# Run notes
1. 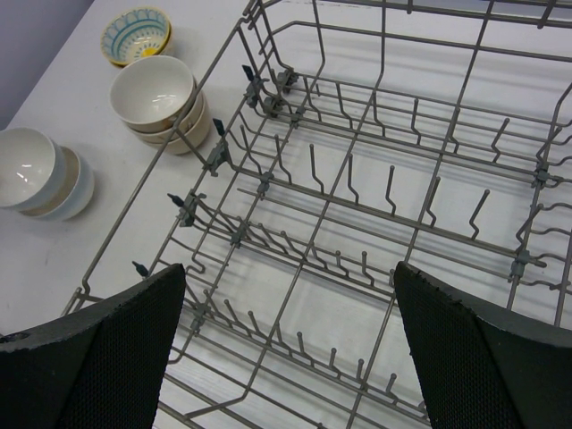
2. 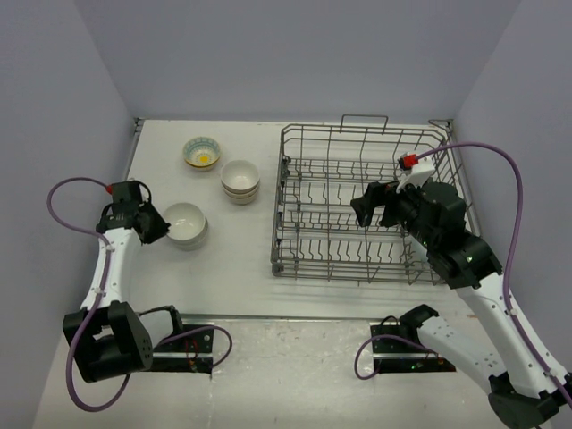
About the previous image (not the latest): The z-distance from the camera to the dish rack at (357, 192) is 44.2 centimetres.
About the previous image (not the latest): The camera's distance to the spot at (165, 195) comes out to 53.1 centimetres.
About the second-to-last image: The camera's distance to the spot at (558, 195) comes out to 39.6 centimetres.
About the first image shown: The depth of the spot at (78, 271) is 51.9 centimetres.
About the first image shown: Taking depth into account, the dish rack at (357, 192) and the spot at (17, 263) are 54.0 centimetres apart.
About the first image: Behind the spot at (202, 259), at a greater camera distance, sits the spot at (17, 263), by 8.2 centimetres.
